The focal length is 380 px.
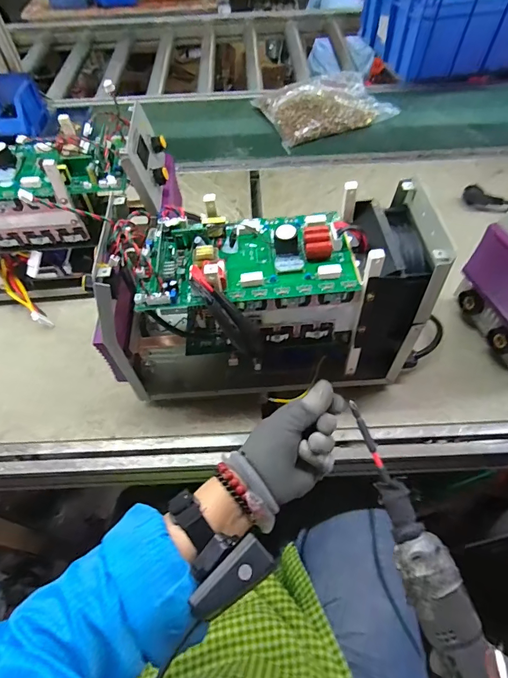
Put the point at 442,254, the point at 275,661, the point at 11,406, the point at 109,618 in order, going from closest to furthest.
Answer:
the point at 109,618
the point at 442,254
the point at 275,661
the point at 11,406

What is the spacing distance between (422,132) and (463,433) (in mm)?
733

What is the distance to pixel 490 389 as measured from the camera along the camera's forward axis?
0.524m

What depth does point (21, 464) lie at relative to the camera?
0.499 meters

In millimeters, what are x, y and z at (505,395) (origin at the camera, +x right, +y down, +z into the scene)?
(341, 77, 521)

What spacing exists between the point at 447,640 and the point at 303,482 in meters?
0.156

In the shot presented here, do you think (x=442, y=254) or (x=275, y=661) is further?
(x=275, y=661)

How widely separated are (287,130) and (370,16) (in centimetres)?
61.6

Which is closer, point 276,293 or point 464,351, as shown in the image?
point 276,293

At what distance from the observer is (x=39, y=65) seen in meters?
1.317

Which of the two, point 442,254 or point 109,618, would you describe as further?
point 442,254

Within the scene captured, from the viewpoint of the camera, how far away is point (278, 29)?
1.372 m

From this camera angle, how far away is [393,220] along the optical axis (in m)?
0.429

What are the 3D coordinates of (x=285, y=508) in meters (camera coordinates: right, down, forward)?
(0.059, 0.321, 0.726)

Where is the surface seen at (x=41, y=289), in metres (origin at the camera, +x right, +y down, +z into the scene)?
(-0.355, -0.083, 0.640)

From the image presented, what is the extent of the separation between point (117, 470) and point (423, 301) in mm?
414

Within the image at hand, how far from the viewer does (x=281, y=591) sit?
511mm

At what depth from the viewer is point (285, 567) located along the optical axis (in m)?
0.582

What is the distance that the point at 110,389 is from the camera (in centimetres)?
55.6

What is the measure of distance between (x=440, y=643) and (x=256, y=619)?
0.266 meters

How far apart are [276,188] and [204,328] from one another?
1.454ft

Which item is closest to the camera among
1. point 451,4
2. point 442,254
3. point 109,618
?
point 109,618

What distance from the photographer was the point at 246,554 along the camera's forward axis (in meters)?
0.313
